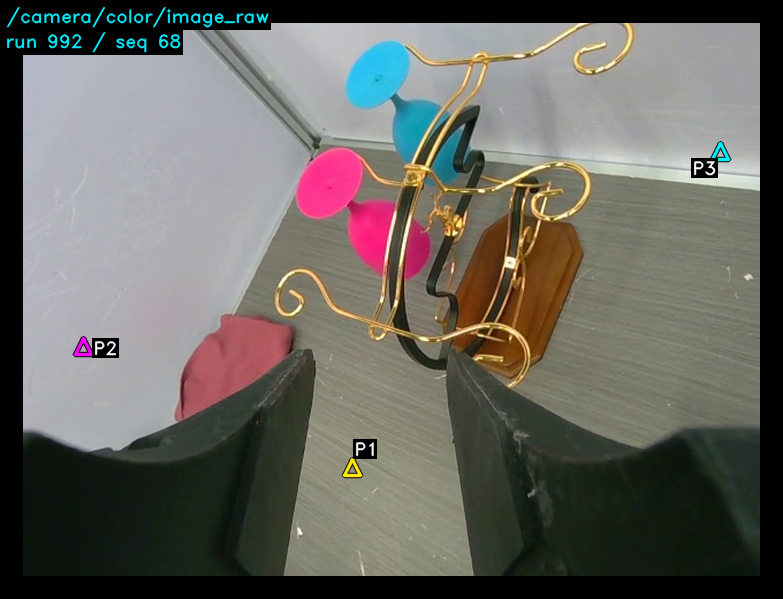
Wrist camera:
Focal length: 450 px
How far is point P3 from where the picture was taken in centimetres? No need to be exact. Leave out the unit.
51
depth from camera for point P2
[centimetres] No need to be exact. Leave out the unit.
70
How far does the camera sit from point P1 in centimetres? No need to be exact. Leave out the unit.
61
